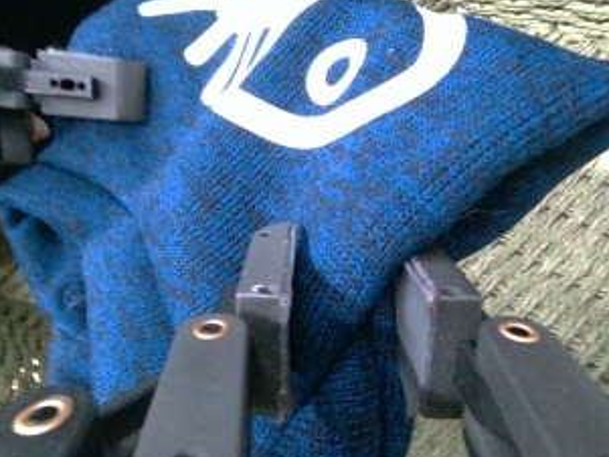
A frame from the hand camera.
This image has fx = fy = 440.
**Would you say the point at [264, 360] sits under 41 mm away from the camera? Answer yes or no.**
No

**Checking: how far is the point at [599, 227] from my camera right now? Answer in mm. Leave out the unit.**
199

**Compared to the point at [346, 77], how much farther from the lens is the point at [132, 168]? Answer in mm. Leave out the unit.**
60

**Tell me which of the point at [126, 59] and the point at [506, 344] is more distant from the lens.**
point at [126, 59]

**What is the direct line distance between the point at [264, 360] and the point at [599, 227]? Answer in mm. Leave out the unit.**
189

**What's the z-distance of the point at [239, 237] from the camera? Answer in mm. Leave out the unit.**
119

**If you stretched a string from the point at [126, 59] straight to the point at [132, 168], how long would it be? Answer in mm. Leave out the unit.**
43

